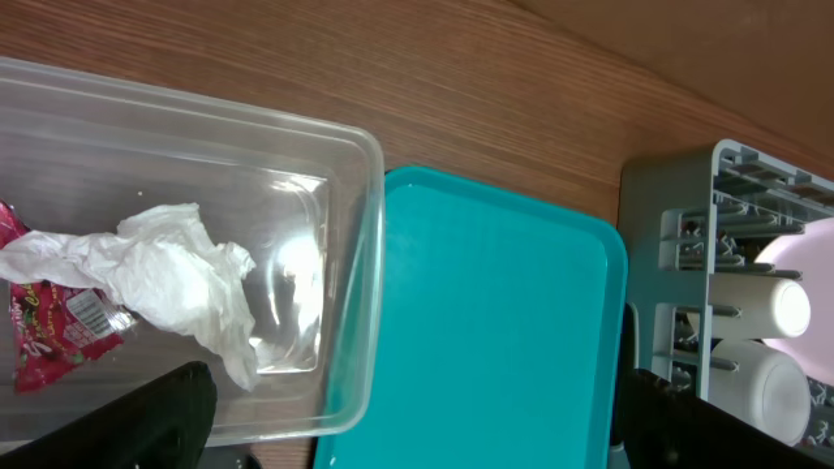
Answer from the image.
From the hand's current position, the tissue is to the left.
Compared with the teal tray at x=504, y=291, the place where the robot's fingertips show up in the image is lower.
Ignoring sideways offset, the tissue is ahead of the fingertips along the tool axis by 152 mm.
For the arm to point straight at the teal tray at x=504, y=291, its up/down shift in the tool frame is 160 mm down.
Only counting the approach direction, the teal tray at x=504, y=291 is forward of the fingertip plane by 280 mm.
